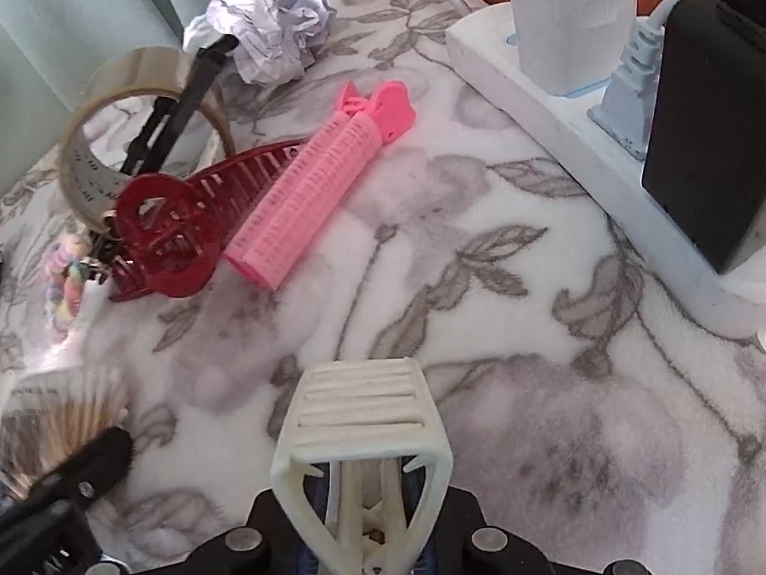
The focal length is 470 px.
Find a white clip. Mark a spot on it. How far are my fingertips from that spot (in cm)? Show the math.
Where the fingertips would meet: pixel (361, 456), depth ≈ 12.9 cm
White clip: pixel (352, 415), depth ≈ 8.6 cm
Ahead = object depth - fingertip depth = 8.6 - 12.9 = -4.3 cm
Right of the fingertips ≈ -0.2 cm
Down from the fingertips ≈ -2.0 cm
Distance = sqrt(ahead^2 + right^2 + down^2) = sqrt((-4.3)^2 + (-0.2)^2 + (-2.0)^2) = 4.7 cm
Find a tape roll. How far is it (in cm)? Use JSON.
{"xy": [91, 185], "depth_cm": 19.3}
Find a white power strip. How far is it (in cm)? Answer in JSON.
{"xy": [744, 302], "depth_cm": 10.0}
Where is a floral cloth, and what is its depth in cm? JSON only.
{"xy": [609, 428], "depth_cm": 11.6}
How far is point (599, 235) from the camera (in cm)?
14.5
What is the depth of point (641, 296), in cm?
13.0
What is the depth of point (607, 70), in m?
0.137
